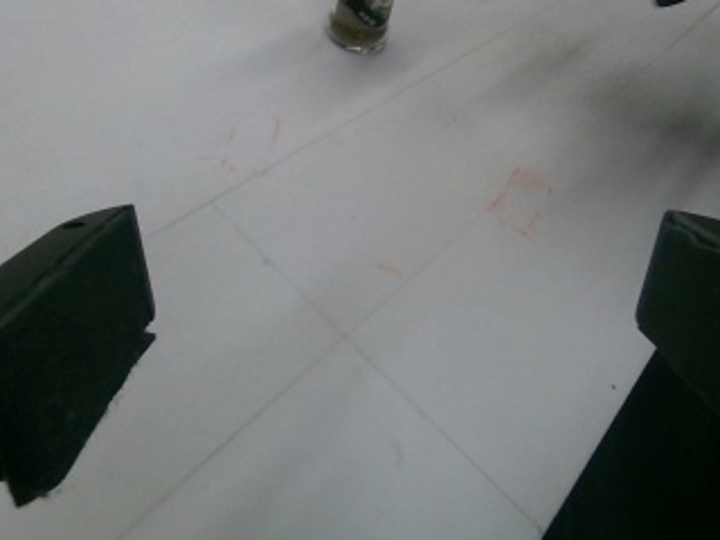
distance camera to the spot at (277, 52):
0.299 m
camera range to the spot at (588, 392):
0.217 m
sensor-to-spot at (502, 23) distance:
0.369 m
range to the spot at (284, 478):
0.174 m
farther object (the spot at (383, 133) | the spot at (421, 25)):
the spot at (421, 25)
